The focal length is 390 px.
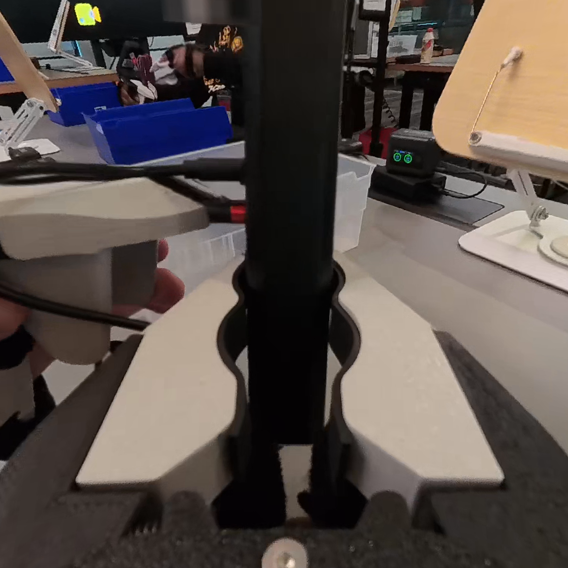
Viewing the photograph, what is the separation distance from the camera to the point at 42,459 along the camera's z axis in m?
0.066

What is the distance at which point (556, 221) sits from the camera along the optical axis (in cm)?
50.6

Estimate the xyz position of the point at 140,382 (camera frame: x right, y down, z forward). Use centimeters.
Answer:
(-2.9, 2.0, 8.1)

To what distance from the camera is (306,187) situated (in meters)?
0.099

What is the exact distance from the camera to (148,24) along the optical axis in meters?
3.430

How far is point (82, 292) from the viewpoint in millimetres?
123

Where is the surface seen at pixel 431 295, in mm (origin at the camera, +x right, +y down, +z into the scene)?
(151, 12, 395)

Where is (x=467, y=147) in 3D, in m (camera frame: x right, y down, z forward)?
(0.193, -0.143, 0.409)

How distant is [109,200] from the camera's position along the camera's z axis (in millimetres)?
112

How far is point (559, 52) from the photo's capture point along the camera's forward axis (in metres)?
0.356

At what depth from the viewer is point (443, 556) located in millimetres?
49

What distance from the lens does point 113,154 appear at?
0.851m

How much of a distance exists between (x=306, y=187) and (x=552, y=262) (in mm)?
439
